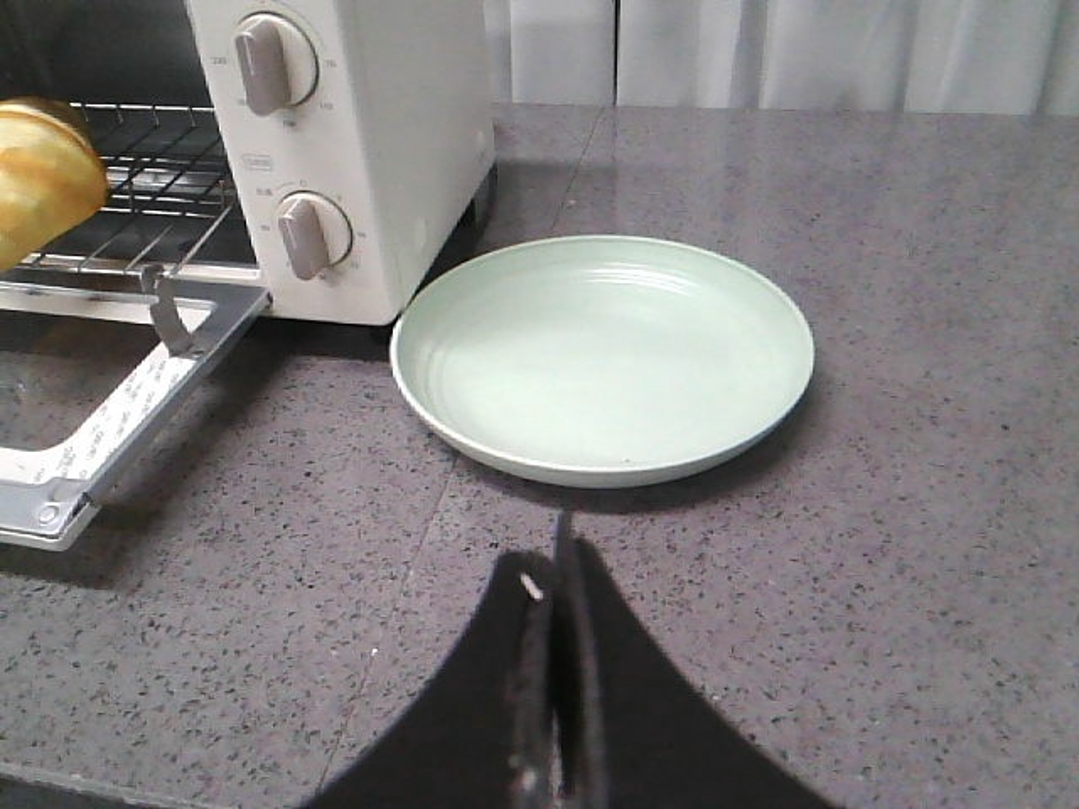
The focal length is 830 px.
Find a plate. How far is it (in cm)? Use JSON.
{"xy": [579, 361], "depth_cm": 41.3}
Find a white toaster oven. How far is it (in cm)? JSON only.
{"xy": [297, 150], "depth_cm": 35.4}
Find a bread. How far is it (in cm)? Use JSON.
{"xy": [54, 186], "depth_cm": 37.0}
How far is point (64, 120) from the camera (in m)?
0.39
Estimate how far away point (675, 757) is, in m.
0.07
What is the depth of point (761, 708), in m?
0.27
